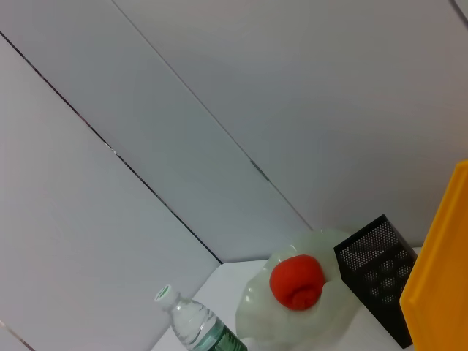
Query: How wide does the orange measure, in mm? Just the number.
Result: 83
Query: Report the depth value at the bottle. Give it in mm. Just the number.
Result: 616
